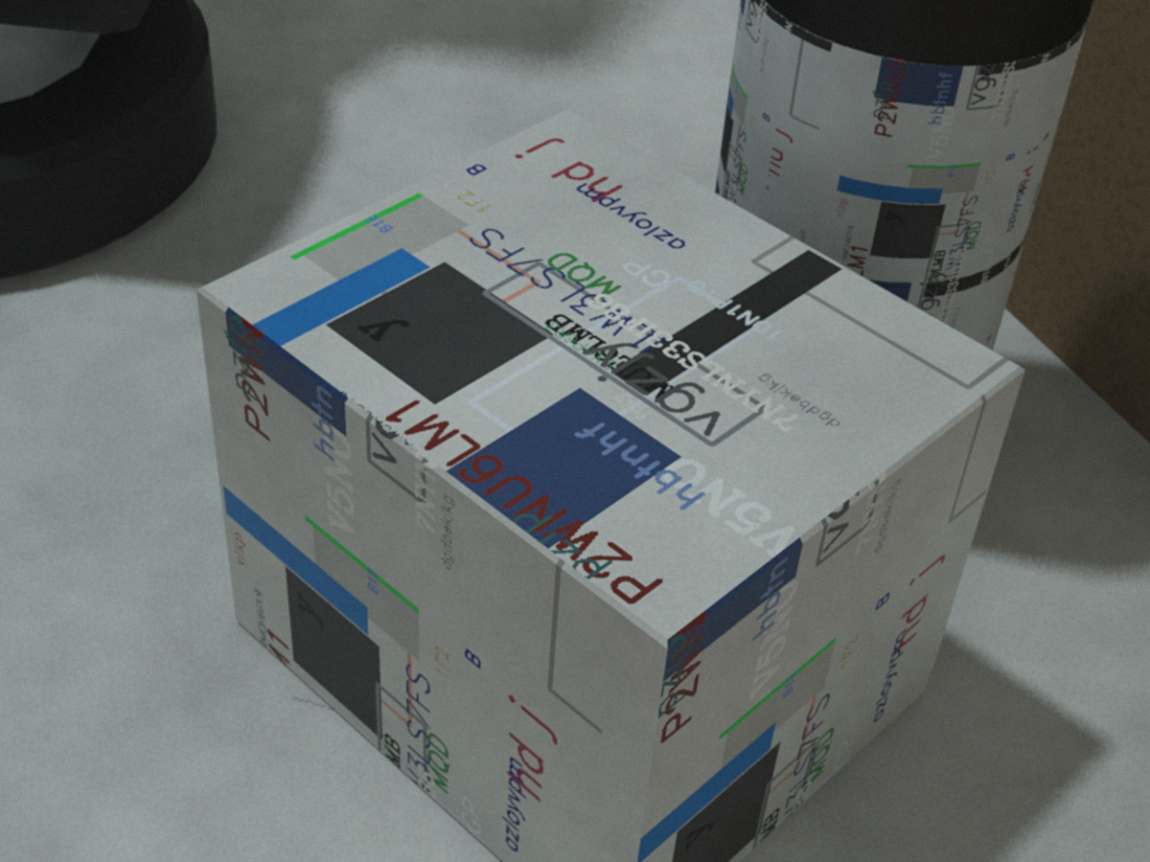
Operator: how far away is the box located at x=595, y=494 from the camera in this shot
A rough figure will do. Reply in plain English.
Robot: About 259 millimeters from the camera.
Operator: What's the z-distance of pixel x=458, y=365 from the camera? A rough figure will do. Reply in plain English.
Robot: It's 280 millimeters away.
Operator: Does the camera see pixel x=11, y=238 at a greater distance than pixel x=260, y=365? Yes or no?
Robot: Yes.
